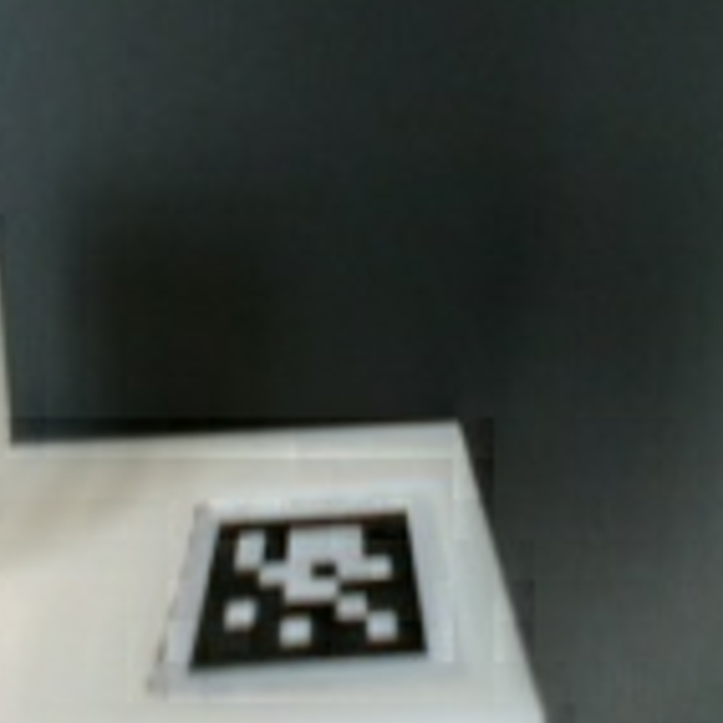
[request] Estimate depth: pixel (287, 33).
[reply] 9.6 cm.
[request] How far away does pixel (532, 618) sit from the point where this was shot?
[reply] 10.7 cm.
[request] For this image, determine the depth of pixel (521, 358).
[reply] 10.3 cm.
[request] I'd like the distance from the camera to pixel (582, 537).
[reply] 10.6 cm.
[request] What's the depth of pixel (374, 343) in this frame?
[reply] 10.2 cm.
